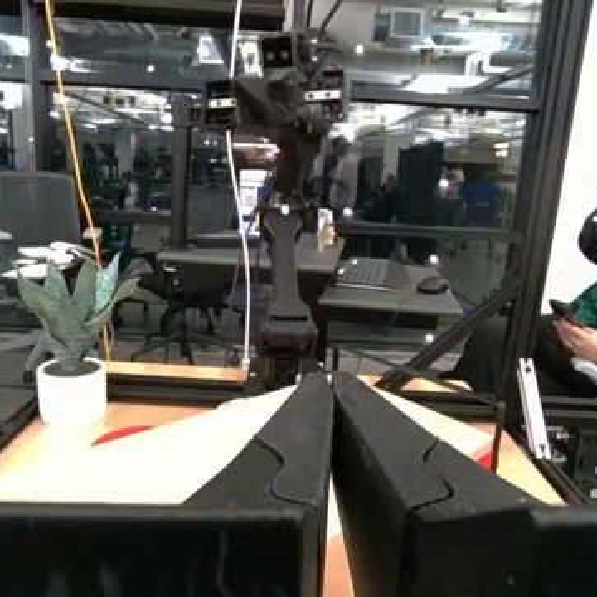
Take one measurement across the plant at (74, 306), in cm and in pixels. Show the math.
Physical size ≈ 15.6 cm
Edges: (42, 322), (133, 278)
Size in the image = √((133 − 42)² + (322 − 278)²) = 101 px
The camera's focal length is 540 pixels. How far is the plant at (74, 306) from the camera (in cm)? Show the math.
Distance = focal length × physical size ÷ size in the image = 540 × 15.6 ÷ 101 = 83.4 cm
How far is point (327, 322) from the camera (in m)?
1.41
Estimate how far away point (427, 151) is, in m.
3.50
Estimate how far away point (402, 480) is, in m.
0.06
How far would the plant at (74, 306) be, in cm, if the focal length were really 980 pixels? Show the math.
Distance = focal length × physical size ÷ size in the image = 980 × 15.6 ÷ 101 = 151.4 cm
